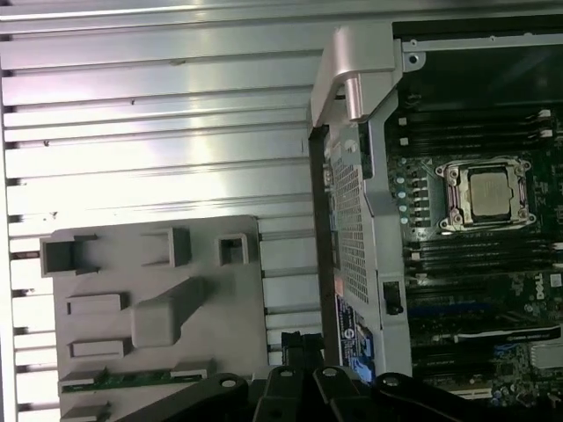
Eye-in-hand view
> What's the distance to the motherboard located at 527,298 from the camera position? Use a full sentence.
The distance between the lens and the motherboard located at 527,298 is 360 mm.
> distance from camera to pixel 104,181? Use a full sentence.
The estimated depth of pixel 104,181 from the camera is 372 mm.
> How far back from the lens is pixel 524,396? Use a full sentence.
The range from the camera to pixel 524,396 is 356 mm.
